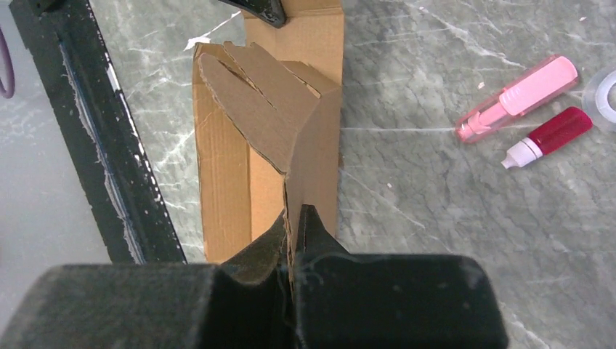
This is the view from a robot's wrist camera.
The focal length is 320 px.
At what distance from the camera does the spot at pixel (475, 222) appear in millimetres?
259 mm
Find the distance between the spot at pixel (444, 246) and the camera. Answer in millimetres.
270 mm
What's the spatial distance between the spot at pixel (475, 222) and the spot at pixel (118, 180) in millimetres?
401 mm
which is nearer, the spot at pixel (505, 115) or the spot at pixel (118, 180)
The spot at pixel (505, 115)
Is the spot at pixel (598, 148) nearer than 100 mm to the camera or not?
No
Compute the depth of the spot at pixel (527, 179) in camera coordinates. Answer in millimetres.
244 mm
